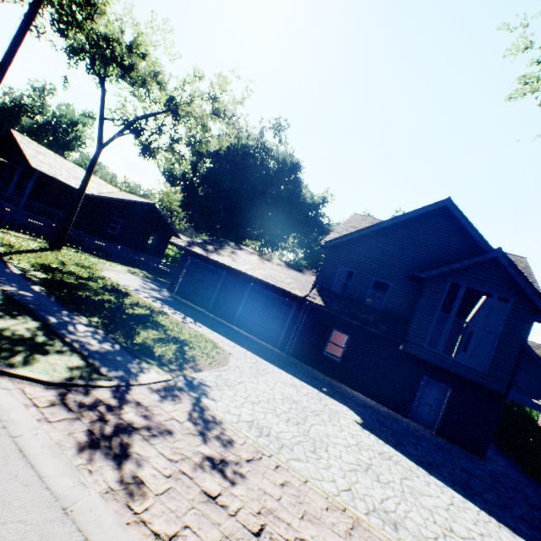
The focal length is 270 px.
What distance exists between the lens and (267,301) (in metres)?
17.2

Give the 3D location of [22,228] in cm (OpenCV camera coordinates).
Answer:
(-1568, -264, 1709)

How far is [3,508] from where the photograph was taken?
279 cm

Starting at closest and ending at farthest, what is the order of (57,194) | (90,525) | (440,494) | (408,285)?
(90,525) < (440,494) < (408,285) < (57,194)

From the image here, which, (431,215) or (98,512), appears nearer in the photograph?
(98,512)

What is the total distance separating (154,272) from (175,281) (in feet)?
29.0

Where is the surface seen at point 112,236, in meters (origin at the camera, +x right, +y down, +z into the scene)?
(-16.08, -3.49, 27.59)

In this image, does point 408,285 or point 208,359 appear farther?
point 408,285

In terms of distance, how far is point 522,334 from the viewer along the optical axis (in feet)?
37.8

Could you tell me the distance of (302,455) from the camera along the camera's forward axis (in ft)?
20.2

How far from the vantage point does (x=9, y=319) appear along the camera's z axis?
6.36 meters

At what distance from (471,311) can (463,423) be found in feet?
37.6

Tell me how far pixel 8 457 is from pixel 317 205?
48.1 meters

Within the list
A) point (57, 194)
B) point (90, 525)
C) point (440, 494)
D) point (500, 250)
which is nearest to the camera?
point (90, 525)

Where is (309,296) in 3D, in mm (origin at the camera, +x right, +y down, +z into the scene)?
(2213, 1451, 15227)

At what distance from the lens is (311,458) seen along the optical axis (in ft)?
20.3

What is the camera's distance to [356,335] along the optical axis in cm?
1489

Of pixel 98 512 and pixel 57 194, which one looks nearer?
pixel 98 512

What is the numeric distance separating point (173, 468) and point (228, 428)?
193 centimetres

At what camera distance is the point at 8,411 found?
13.0 feet

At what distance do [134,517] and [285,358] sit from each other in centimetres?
1192

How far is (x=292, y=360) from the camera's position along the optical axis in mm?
15141

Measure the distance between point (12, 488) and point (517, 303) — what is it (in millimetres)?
16267
